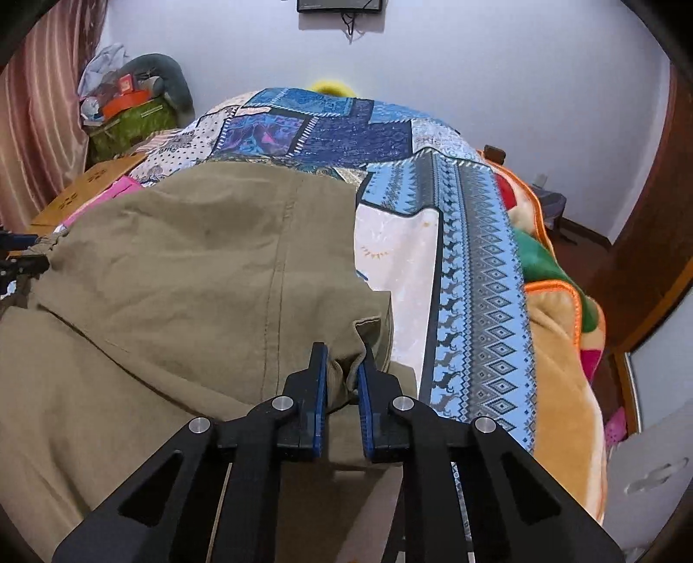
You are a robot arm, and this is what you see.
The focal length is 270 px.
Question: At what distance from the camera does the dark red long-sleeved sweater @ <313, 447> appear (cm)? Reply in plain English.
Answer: I can't find the dark red long-sleeved sweater in this picture.

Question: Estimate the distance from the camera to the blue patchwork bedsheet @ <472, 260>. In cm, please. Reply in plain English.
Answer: Along the camera's viewing axis, the blue patchwork bedsheet @ <472, 260> is 21.7 cm out.

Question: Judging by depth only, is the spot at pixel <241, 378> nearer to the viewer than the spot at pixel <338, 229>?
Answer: Yes.

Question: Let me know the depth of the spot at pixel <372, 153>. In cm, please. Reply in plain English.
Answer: The depth at the spot at pixel <372, 153> is 37.8 cm.

